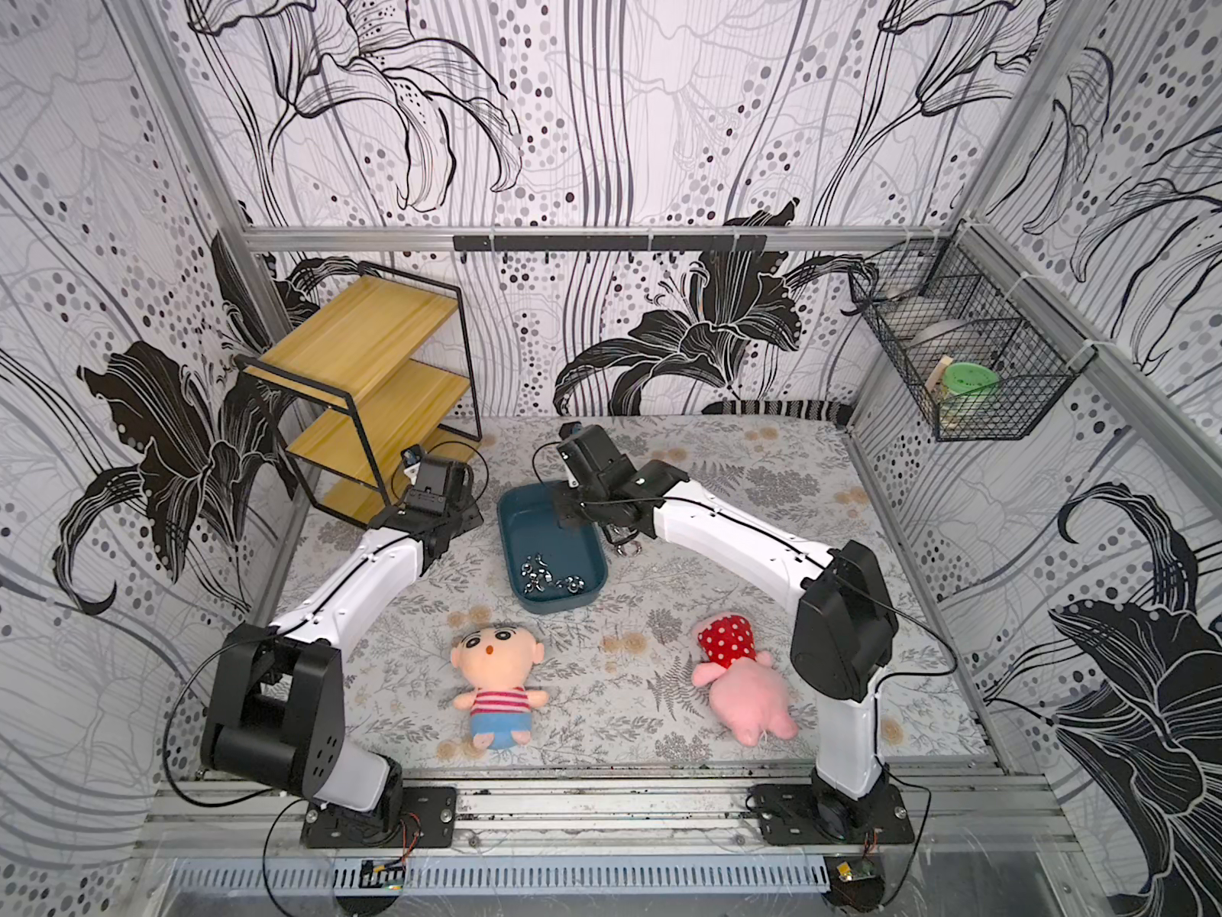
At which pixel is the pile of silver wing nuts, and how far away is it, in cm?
(536, 577), 97.9 cm
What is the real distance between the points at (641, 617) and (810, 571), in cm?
47.1
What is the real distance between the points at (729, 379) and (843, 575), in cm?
73.0
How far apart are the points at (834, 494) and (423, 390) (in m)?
0.831
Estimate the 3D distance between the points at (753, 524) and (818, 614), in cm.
11.2
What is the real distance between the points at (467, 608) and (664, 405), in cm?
62.4
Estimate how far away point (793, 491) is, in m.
1.111
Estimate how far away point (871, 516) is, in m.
1.071
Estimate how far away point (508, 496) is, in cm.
102.8
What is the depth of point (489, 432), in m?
1.200
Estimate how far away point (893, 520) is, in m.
1.120
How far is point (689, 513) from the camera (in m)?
0.594
